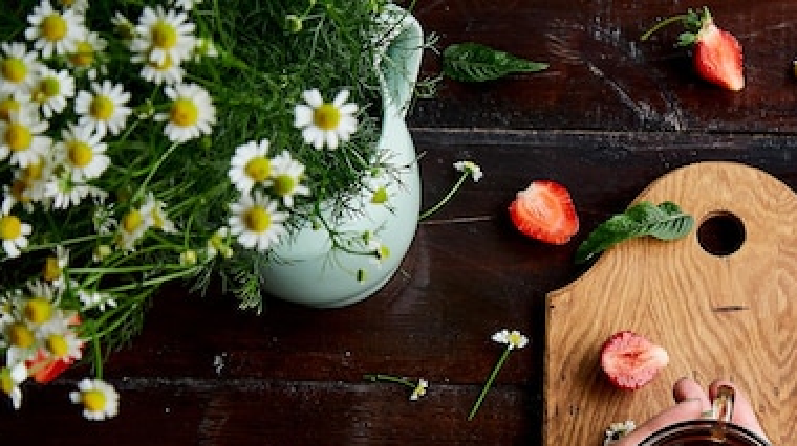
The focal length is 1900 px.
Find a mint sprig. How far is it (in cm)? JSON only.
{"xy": [636, 227], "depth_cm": 99.0}
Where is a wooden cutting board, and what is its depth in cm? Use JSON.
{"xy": [787, 371], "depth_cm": 99.1}
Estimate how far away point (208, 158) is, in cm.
80.6
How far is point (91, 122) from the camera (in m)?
0.75
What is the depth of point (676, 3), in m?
1.04
